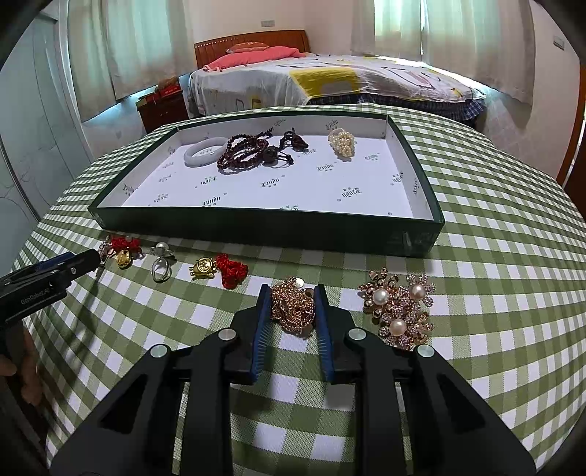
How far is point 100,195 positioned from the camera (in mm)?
189

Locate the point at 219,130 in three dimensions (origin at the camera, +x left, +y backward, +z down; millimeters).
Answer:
(112, -306, -161)

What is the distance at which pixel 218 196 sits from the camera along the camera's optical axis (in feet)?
0.681

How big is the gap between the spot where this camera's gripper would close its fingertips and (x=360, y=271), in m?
0.046

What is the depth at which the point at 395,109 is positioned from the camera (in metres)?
0.421

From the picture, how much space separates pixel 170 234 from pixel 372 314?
0.547 ft

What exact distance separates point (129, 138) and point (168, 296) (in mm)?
2626

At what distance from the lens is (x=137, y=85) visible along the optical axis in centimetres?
145.5

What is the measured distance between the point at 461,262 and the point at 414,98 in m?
0.840

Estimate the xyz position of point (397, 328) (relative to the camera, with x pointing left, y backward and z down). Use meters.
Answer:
(-0.054, -0.102, 0.048)

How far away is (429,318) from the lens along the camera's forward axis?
11.1 cm

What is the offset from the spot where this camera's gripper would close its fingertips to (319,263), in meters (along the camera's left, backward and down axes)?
(-0.016, -0.018, -0.019)

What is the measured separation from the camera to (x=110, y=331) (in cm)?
11.5

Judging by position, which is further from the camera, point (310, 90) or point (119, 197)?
point (310, 90)

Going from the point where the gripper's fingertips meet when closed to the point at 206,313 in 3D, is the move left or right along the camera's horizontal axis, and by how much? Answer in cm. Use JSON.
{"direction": "left", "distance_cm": 5.5}

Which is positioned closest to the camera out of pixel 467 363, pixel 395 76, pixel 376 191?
pixel 467 363

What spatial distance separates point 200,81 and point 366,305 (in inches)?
77.13

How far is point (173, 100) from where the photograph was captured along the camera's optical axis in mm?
1585

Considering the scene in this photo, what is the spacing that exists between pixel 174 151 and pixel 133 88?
2225 millimetres

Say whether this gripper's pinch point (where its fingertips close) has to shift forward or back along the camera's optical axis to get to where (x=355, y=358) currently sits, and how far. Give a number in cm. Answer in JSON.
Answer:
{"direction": "back", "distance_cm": 6.3}

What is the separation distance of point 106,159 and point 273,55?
1.935 m

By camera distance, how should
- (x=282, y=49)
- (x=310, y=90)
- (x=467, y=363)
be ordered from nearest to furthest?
(x=467, y=363), (x=310, y=90), (x=282, y=49)

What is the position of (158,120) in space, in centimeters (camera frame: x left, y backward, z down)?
(125.1, -162.6, -108.0)

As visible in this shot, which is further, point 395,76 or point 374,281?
point 395,76

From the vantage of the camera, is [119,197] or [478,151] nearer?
[119,197]

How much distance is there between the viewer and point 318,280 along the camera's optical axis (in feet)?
0.453

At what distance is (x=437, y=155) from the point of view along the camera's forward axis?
0.805 ft
